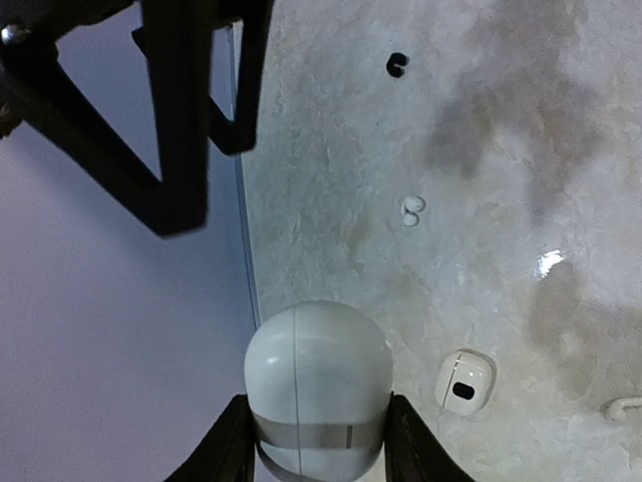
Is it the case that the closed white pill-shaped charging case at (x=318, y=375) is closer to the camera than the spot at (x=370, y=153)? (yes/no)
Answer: yes
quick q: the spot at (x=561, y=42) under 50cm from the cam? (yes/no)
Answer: yes
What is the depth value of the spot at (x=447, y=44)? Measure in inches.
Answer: 11.0in
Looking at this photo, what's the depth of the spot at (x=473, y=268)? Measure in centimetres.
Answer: 26.2cm
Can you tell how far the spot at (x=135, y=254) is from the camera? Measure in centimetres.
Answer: 43.3cm
